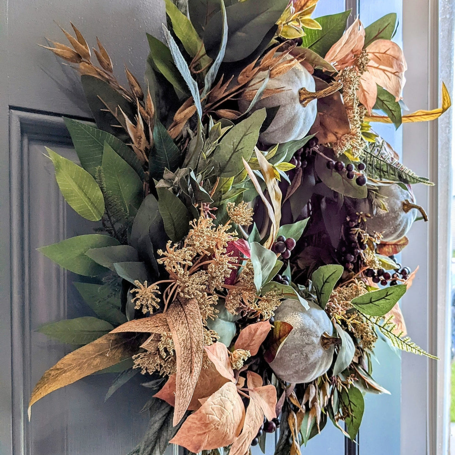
What's your best estimate of how long the sage green leaf at (182, 69) is (meters)? Number only. 0.099
How wide should I open the fingers to get around the large green leaf at (77, 252) (meters)? Number only. 0.038
Width of the white pumpkin at (288, 104) please. In meters, please. Number only. 0.089
Quick check: how far is the large green leaf at (77, 252) from the peach toned leaf at (186, 350) (meters)? Number only. 0.149
Which is closer: the veined leaf at (85, 362), the white pumpkin at (288, 104)? veined leaf
